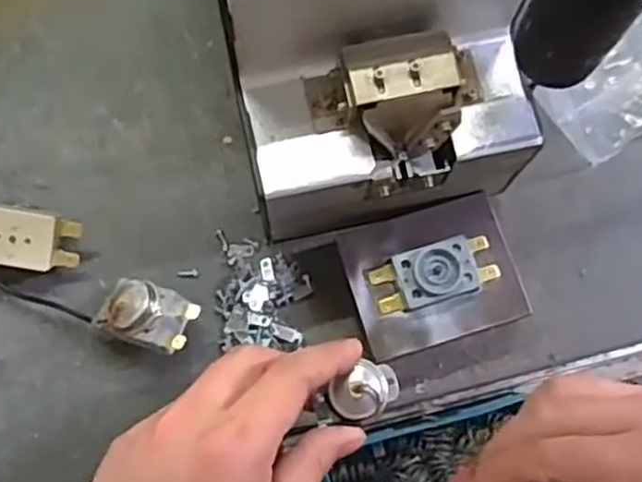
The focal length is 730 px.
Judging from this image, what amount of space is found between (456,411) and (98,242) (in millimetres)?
204

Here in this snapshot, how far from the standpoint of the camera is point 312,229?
37.5 centimetres

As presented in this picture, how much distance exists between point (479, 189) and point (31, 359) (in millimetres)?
240

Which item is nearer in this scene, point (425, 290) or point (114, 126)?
point (425, 290)

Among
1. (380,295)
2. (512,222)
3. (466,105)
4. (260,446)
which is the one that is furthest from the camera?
(512,222)

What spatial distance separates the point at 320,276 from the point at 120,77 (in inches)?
6.21

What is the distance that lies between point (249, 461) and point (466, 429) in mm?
149

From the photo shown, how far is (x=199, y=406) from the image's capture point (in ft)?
0.905

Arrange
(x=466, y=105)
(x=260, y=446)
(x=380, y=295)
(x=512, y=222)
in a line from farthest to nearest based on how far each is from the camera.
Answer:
(x=512, y=222)
(x=380, y=295)
(x=466, y=105)
(x=260, y=446)

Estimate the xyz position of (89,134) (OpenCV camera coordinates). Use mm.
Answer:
(-127, -58, 398)

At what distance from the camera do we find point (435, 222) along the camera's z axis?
0.362 meters

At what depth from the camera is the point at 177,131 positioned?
398 millimetres

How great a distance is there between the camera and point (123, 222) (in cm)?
38.6

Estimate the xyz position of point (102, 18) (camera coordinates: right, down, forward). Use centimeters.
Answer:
(-12.3, -12.5, 41.1)

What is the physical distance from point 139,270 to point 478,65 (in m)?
0.196

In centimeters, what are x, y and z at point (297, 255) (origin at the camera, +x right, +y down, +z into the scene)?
(-1.2, 0.7, 38.0)

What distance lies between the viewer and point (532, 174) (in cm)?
39.4

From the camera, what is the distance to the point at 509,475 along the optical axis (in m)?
0.293

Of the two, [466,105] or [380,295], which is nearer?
[466,105]

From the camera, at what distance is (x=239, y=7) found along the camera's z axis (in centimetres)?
26.8

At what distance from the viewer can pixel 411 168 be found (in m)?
0.319

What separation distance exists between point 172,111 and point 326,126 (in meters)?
0.120

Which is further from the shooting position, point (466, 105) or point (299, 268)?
point (299, 268)
